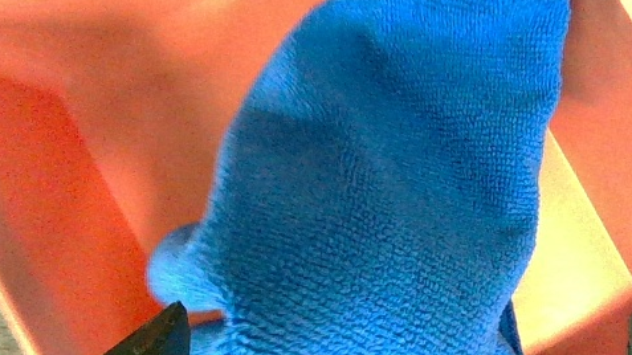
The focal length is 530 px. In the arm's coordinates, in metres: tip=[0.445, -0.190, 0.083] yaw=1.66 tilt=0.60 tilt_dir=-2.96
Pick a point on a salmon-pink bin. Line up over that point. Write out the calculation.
Salmon-pink bin: at (93, 77)
Where the gripper would land: (394, 294)
Error right in the image ≈ -0.171 m
Error up in the image ≈ 0.105 m
Image right, in the arm's axes = (cos(yaw), sin(yaw)) = (cos(1.66), sin(1.66)) = (-0.089, 0.996)
Image up, in the arm's axes = (-sin(yaw), cos(yaw)) = (-0.996, -0.089)
Move = error right × image right + error up × image up = -0.171 × (-0.089, 0.996) + 0.105 × (-0.996, -0.089) = (-0.089, -0.180) m
New position = tip + move = (0.445, -0.190) + (-0.089, -0.180) = (0.356, -0.370) m
Length of the move = √((-0.089)² + (-0.180)²) = 0.201 m
Lined up before the move (within 0.02 m)? 0.201 ≥ 0.02, so no
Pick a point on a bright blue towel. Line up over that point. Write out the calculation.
Bright blue towel: at (383, 223)
Where the gripper would land: (394, 294)
Error right in the image ≈ -0.003 m
Error up in the image ≈ 0.020 m
Image right, in the arm's axes = (cos(yaw), sin(yaw)) = (cos(1.66), sin(1.66)) = (-0.089, 0.996)
Image up, in the arm's axes = (-sin(yaw), cos(yaw)) = (-0.996, -0.089)
Move = error right × image right + error up × image up = -0.003 × (-0.089, 0.996) + 0.020 × (-0.996, -0.089) = (-0.020, -0.005) m
New position = tip + move = (0.445, -0.190) + (-0.020, -0.005) = (0.425, -0.195) m
Length of the move = √((-0.020)² + (-0.005)²) = 0.021 m
Lined up before the move (within 0.02 m)? 0.021 ≥ 0.02, so no
